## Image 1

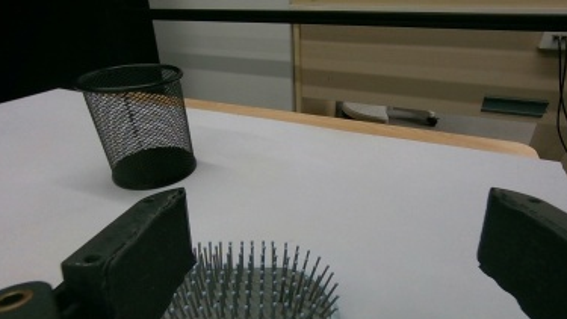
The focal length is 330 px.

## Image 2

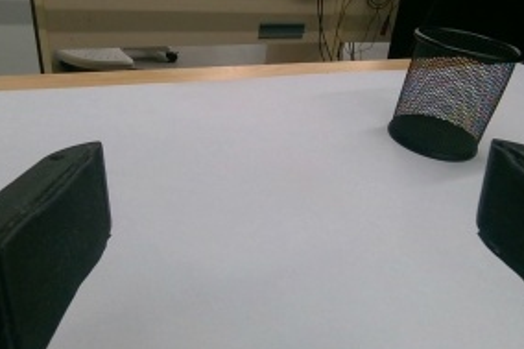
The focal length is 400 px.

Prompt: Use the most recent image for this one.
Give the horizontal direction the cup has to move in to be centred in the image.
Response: left

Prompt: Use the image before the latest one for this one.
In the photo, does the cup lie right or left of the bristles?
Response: left

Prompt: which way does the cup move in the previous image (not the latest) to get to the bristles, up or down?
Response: down

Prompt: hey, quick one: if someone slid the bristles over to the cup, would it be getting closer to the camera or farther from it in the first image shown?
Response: farther

